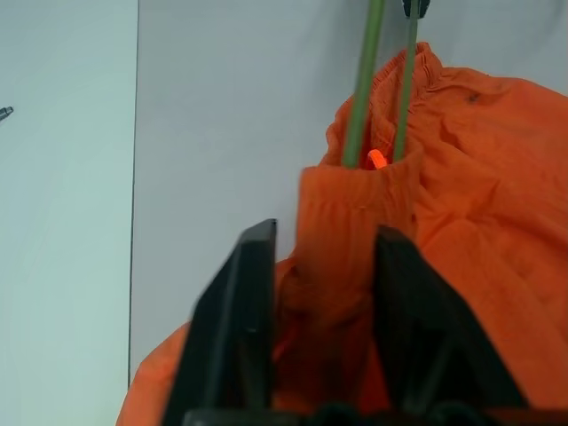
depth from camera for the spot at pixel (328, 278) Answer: approximately 84 mm
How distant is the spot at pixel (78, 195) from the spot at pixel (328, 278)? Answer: approximately 322 mm
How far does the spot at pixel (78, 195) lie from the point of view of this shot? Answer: approximately 330 mm
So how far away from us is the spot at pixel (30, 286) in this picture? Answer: approximately 312 mm
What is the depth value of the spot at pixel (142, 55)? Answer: approximately 368 mm
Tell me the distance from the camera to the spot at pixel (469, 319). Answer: approximately 73 mm
